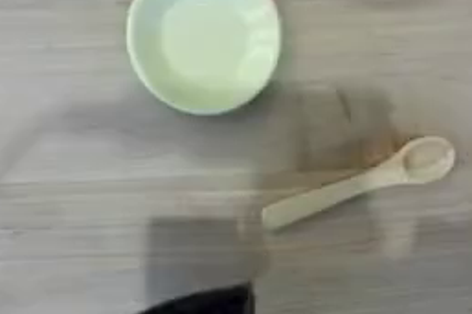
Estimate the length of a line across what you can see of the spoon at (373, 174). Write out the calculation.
Physical size ≈ 11.0 cm
Edges: (263, 209), (455, 150)
Size in pixels = √((455 - 263)² + (209 - 150)²) = 201 px
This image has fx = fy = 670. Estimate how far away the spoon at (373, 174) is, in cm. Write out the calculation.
Distance = focal length · physical size / size in pixels = 670 · 11.0 / 201 = 36.7 cm
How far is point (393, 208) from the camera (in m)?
0.375
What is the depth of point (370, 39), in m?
0.363
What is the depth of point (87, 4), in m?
0.351
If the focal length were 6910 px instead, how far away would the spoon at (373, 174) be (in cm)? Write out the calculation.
Distance = focal length · physical size / size in pixels = 6910 · 11.0 / 201 = 378.2 cm
